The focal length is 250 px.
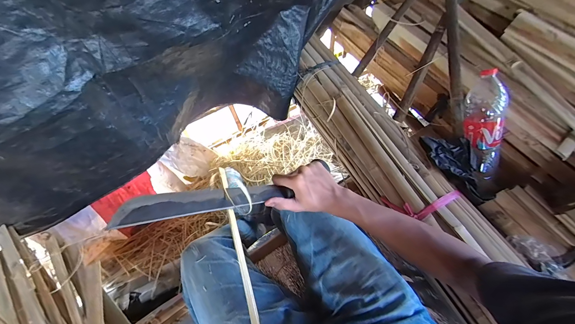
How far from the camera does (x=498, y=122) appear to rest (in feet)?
2.008

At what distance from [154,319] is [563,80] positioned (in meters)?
1.168

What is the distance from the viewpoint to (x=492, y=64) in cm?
69.4

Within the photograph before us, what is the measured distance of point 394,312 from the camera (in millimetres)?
454

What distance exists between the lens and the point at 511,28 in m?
0.651

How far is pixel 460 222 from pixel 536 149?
327 mm

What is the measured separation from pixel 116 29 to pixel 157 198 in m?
0.337

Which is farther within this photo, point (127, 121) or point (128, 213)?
point (127, 121)

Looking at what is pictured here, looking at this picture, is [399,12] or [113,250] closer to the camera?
[399,12]

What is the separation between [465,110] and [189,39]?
0.714 metres

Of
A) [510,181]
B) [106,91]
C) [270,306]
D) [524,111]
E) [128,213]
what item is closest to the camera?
[128,213]

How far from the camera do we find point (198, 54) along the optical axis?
62.8 cm

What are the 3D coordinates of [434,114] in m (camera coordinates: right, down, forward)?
(0.465, -0.150, 0.779)

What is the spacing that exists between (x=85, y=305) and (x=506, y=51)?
1183mm

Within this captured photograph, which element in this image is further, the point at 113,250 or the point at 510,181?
the point at 113,250

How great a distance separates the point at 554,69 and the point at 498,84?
18.3 cm

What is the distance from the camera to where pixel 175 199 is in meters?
0.380

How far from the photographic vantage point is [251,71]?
30.87 inches

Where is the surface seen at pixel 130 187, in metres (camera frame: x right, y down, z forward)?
(-0.524, 0.084, 0.822)

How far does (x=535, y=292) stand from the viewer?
26.4cm

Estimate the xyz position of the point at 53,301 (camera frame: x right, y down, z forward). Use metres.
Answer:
(-0.542, 0.322, 0.572)

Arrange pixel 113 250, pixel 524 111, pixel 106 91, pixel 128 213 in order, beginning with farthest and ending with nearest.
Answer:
1. pixel 113 250
2. pixel 524 111
3. pixel 106 91
4. pixel 128 213

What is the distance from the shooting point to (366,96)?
734 millimetres
